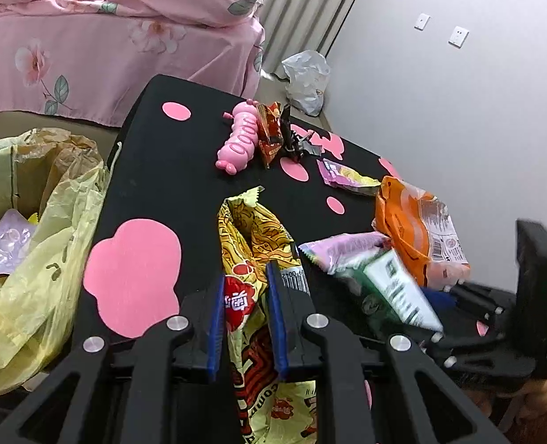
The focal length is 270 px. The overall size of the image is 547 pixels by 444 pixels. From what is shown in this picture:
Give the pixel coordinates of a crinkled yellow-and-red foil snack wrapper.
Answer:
(257, 260)

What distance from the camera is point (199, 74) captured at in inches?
17.38

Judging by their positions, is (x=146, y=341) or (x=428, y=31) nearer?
(x=146, y=341)

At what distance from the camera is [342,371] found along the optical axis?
62 mm

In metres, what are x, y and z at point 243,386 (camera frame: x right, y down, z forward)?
(-0.010, 0.067, 0.095)

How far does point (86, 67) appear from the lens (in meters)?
0.390

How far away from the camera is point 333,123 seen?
1667mm

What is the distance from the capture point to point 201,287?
17.7cm

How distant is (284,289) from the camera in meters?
0.097

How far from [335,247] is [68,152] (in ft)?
0.888

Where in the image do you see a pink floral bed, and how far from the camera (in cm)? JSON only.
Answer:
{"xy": [71, 35], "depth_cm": 32.8}

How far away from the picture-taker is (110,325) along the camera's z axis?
12.8 centimetres

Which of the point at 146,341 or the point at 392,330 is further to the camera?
the point at 392,330

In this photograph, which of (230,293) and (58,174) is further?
(58,174)

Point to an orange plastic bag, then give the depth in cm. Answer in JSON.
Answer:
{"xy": [412, 225], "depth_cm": 31.2}

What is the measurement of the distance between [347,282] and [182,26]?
483mm

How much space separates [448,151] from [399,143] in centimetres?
28.9

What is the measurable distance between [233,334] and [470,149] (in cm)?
93.1

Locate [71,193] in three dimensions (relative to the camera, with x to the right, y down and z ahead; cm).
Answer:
(-16.2, -2.1, 17.4)

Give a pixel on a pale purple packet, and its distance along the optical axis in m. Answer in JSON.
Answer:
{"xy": [341, 249], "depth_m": 0.246}

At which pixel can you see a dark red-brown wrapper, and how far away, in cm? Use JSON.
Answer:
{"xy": [274, 132], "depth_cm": 29.7}

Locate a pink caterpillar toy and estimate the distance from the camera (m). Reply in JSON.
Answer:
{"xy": [241, 141], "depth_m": 0.278}

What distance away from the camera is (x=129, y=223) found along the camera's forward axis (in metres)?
0.177
